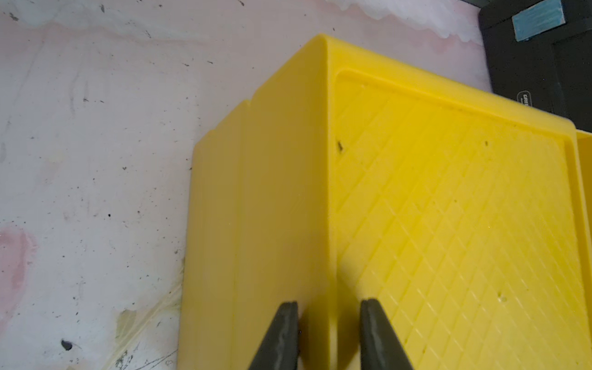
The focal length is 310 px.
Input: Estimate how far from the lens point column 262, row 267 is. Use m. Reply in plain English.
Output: From the lens, point column 262, row 267 is about 0.118m away.
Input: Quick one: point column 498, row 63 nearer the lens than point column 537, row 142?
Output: no
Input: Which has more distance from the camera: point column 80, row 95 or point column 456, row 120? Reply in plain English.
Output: Of point column 456, row 120 and point column 80, row 95, the one sitting further away is point column 80, row 95.
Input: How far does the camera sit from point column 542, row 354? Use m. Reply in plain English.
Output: The camera sees point column 542, row 354 at a depth of 0.132m.
